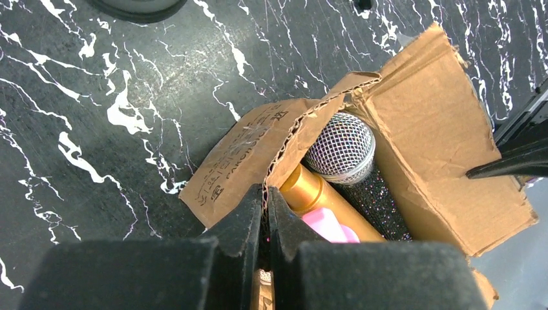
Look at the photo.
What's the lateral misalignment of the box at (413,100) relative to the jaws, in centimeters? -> Right: 10.3 centimeters
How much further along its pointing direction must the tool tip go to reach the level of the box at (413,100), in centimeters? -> Approximately 7.2 centimeters
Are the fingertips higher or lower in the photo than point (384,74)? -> Lower
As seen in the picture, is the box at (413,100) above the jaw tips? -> Yes
